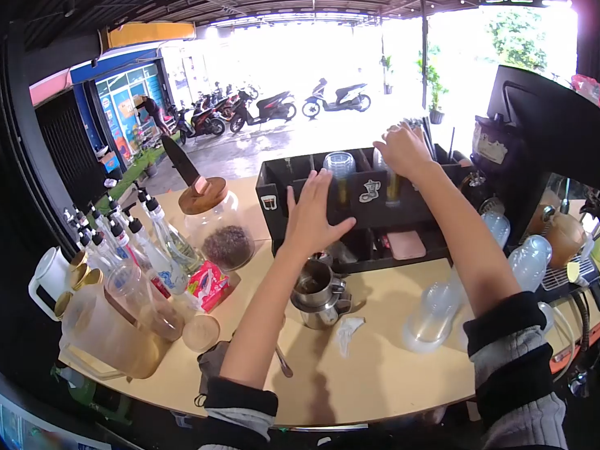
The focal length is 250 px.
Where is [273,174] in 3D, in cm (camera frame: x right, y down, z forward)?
(-5.9, -11.0, 53.6)

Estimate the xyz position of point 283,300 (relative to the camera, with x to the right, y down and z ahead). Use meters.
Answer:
(-0.024, 0.103, 0.329)

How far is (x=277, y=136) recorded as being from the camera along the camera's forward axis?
5.014m

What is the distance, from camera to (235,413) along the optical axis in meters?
0.216

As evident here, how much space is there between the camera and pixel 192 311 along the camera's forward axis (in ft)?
1.818

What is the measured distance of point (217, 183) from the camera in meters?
0.553

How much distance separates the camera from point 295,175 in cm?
54.5

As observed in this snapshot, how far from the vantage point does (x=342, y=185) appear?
0.484 m

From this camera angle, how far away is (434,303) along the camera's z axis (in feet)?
1.064

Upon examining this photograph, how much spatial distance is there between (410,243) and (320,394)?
0.382 meters

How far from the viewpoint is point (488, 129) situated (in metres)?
0.321

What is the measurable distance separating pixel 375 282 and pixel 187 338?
1.482 feet

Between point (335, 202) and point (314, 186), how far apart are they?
0.095 meters

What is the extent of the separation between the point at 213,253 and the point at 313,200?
330 mm

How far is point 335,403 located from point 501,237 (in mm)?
410

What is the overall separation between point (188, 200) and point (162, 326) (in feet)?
1.004

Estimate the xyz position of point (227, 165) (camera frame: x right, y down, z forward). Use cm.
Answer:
(-131.0, -105.6, 426.2)

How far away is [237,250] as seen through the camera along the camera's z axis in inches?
23.94
